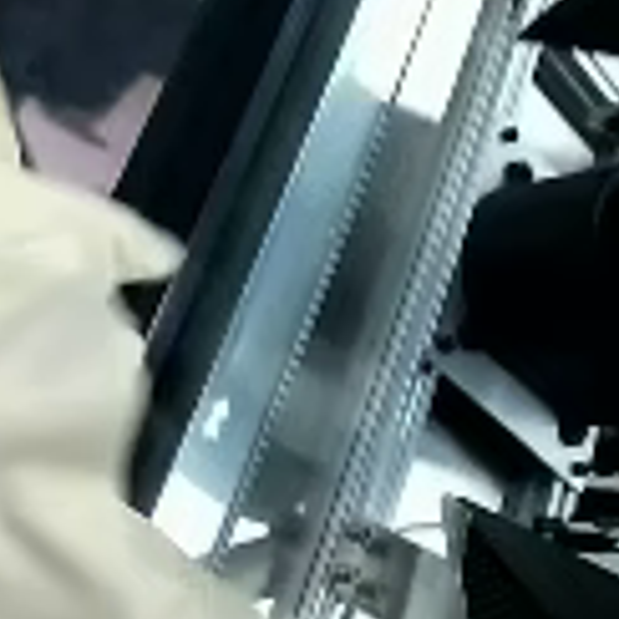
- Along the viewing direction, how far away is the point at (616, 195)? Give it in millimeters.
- 568 mm
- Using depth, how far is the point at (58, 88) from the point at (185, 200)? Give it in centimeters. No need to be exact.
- 8 cm
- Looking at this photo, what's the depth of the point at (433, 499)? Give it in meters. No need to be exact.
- 0.59 m
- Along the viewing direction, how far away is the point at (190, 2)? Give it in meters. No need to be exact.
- 0.52 m
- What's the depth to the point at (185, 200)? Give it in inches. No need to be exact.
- 20 in
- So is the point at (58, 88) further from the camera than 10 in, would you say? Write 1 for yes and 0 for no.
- 1
